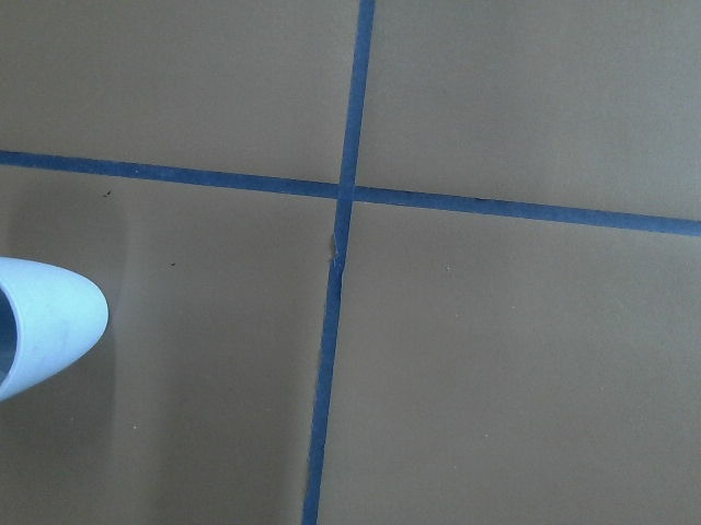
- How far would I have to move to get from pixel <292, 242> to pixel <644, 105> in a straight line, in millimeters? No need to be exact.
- I get 250 millimetres.
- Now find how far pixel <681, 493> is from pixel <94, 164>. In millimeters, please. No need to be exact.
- About 449 millimetres.
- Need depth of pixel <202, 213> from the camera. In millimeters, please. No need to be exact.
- It's 340 millimetres away.
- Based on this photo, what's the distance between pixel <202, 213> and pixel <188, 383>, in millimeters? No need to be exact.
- Roughly 114 millimetres in a straight line.
